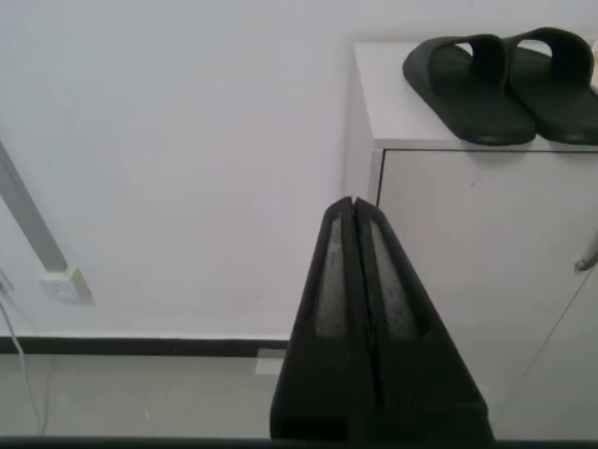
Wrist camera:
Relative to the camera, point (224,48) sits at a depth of 52.9 centimeters.
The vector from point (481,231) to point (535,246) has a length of 6.2 centimeters.
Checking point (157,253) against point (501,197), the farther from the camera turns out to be point (157,253).
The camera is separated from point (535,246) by 37.7 centimeters.
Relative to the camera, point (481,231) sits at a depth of 36.4 centimeters.
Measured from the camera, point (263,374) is 92.3 centimeters away.
